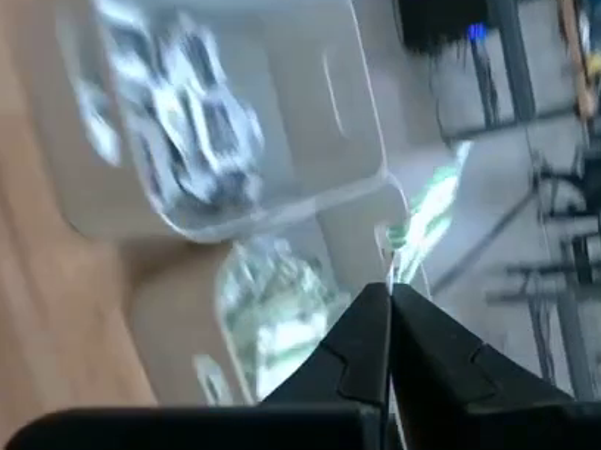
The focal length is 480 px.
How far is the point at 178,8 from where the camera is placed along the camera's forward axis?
0.296m

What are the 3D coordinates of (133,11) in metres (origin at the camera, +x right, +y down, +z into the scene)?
(-0.094, -0.121, 0.279)

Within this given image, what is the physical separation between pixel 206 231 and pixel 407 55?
2720 millimetres

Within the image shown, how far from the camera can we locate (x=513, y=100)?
9.000 feet

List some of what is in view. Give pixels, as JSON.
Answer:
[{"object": "green-and-white strip", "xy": [420, 227]}]

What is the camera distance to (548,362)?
311.3 cm

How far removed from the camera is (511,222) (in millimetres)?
3662

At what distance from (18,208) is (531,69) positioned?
117.15 inches

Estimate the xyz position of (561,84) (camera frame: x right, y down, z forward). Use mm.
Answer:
(1560, -841, 2706)

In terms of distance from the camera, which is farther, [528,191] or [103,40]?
[528,191]

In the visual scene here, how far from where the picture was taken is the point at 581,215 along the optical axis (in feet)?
11.405

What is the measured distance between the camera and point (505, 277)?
3.453 m

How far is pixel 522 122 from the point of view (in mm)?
2788

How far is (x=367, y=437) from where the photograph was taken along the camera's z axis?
37 mm

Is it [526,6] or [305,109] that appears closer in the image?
[305,109]

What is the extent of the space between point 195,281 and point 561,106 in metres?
3.058

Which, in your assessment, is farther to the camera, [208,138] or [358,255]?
[358,255]

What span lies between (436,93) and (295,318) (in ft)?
9.553
